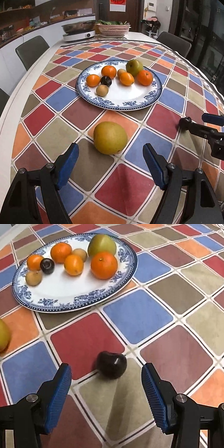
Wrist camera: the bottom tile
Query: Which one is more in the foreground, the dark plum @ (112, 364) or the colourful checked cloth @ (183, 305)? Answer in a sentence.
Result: Of the dark plum @ (112, 364) and the colourful checked cloth @ (183, 305), the camera is closer to the dark plum.
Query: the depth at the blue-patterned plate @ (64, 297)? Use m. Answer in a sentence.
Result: The camera sees the blue-patterned plate @ (64, 297) at a depth of 0.221 m.
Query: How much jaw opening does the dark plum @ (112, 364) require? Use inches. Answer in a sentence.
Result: For the dark plum @ (112, 364), the width is 1.2 in.
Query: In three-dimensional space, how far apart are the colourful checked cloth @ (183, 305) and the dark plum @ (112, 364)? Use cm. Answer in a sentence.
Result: The distance separating the colourful checked cloth @ (183, 305) and the dark plum @ (112, 364) is roughly 13.4 cm.
